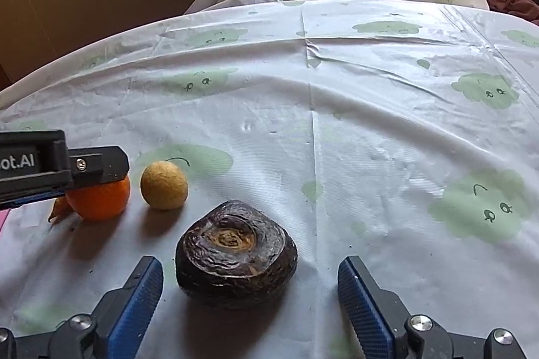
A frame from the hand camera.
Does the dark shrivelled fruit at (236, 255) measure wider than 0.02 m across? Yes.
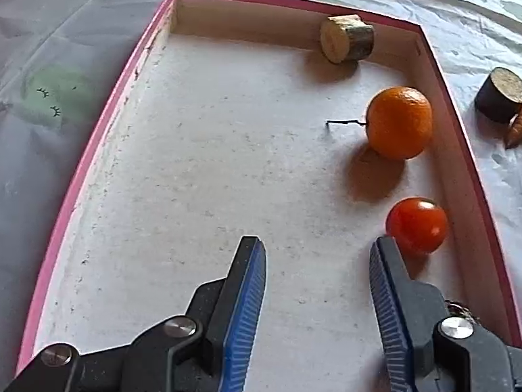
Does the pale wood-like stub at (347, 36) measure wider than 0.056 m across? No.
